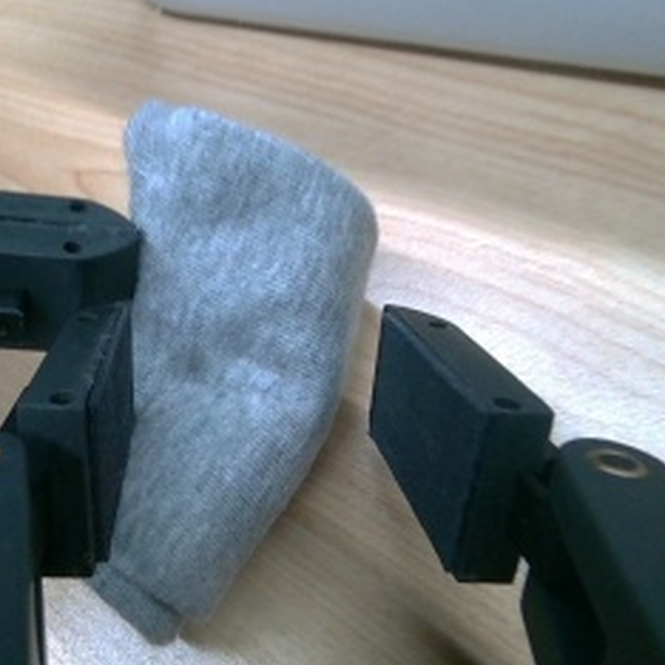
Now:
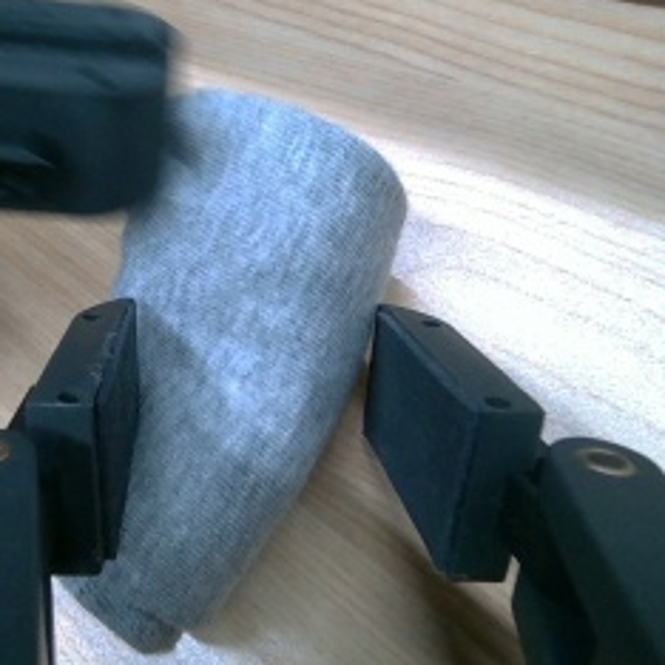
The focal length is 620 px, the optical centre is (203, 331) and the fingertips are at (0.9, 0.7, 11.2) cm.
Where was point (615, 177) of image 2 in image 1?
[527, 208]
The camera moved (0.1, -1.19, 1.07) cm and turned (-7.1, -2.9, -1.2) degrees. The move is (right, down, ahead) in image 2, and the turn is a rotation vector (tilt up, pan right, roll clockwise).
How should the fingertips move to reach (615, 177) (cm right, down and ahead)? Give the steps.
Same point in image 1: (527, 208)
Lens distortion: small
Corrected for the turn = (527, 208) rotated by (7.1, 2.9, 1.2) degrees = (583, 128)
Shift in y = 128 − 177 = -49 px
Pixels from centre = 128 − 331 = -203 px
Depth = (focal length × move down − pixels from centre × move ahead) ÷ shift = (620 × (-1.19) − (-203) × 1.07) ÷ (-49) = (-737.8 − (-217.21)) ÷ (-49) = -520.59 ÷ (-49) = 10.6 cm
Right of the camera = (x − centre x) × depth ÷ focal length = (615 − 203) × 10.6 ÷ 620 = 7.0 cm
Down from the camera = (y − centre y) × depth ÷ focal length = (177 − 331) × 10.6 ÷ 620 = -2.6 cm
Offset = (right, down, depth) − fingertips = (7.0, -2.6, 10.6) − (0.9, 0.7, 11.2) = (6.1, -3.3, -0.6) cm
Would the fingertips close on that exact spot? no
